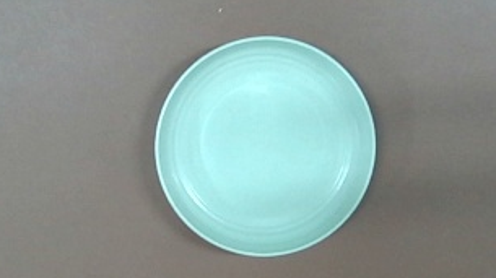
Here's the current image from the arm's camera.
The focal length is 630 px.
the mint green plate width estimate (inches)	7
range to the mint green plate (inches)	21
